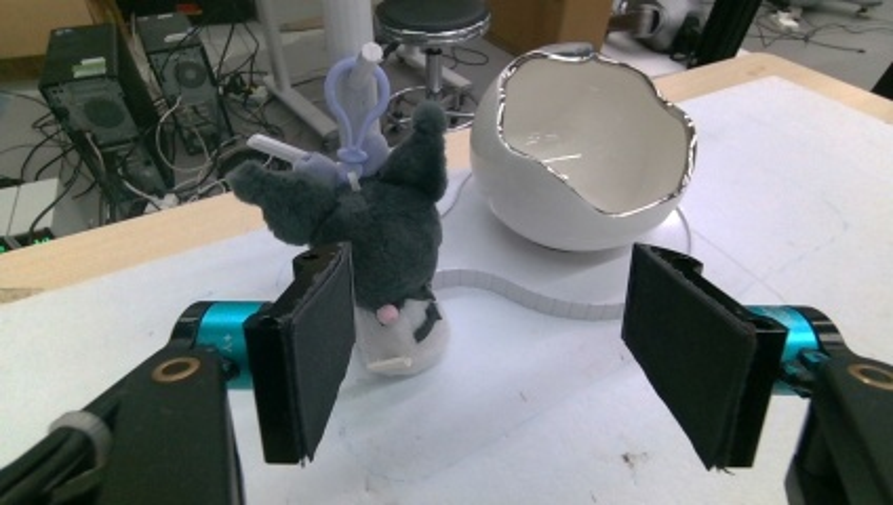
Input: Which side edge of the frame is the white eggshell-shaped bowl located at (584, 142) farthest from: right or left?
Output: Left.
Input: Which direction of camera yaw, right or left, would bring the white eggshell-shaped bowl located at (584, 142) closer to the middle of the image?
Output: Right.
